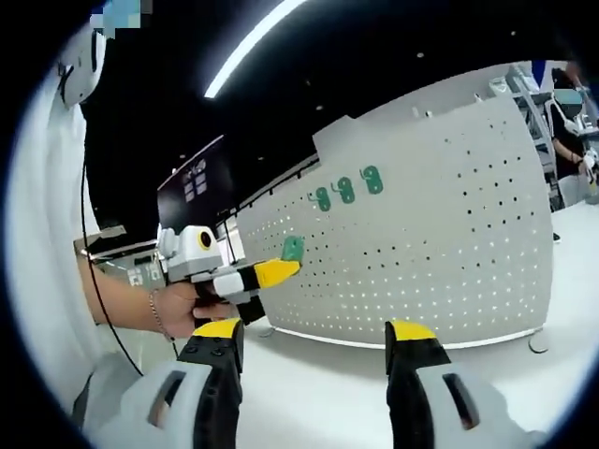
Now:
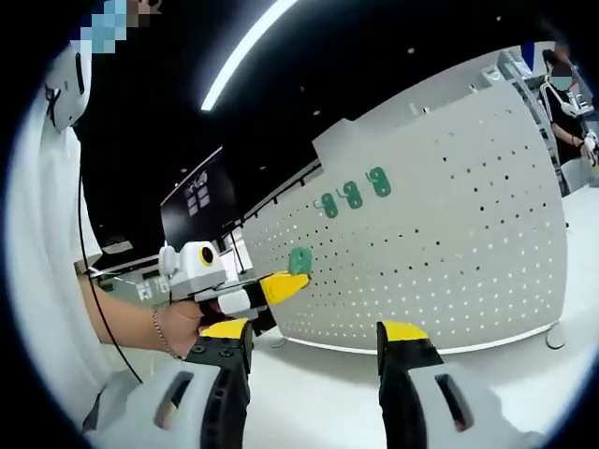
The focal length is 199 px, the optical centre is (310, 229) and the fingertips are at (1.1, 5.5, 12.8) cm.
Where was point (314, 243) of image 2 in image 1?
[306, 234]
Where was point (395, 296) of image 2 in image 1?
[381, 291]
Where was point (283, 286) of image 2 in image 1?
[275, 271]
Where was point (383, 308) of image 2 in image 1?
[369, 301]
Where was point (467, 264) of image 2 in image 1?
[452, 264]
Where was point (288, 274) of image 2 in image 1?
[281, 261]
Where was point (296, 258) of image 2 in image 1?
[289, 246]
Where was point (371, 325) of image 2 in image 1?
[357, 317]
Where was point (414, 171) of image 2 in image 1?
[407, 172]
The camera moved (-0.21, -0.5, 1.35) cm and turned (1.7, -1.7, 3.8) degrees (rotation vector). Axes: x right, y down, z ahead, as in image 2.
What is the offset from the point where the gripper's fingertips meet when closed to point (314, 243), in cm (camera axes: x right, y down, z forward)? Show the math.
Same point in image 1: (306, 234)
Lens distortion: small
Corrected for the turn = (306, 234) rotated by (-1.7, 1.7, -3.8) degrees = (312, 240)
Disparity in y = 240 - 243 = -3 px, too small to triangulate
Estimated depth ~ 39.2 cm
Right of the camera = (x - centre x) * depth / focal length = (314 - 310) * 39.2 / 199 = 0.8 cm
Down from the camera = (y - centre y) * depth / focal length = (243 - 229) * 39.2 / 199 = 2.8 cm
From the fingertips = (right, down, depth) - fingertips = (0.8, 2.8, 39.2) - (1.1, 5.5, 12.8) = (-0.3, -2.7, 26.4) cm
Between the fingers? no
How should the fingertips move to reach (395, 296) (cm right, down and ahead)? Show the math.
Same point in image 1: (381, 291)
Lens distortion: too large to triangulate
Estimated depth ~ 29.4 cm
Right of the camera ~ 14.0 cm
Down from the camera ~ 11.2 cm
From the fingertips = (right, down, depth) - fingertips = (14.0, 11.2, 29.4) - (1.1, 5.5, 12.8) = (12.9, 5.7, 16.6) cm
Between the fingers? no
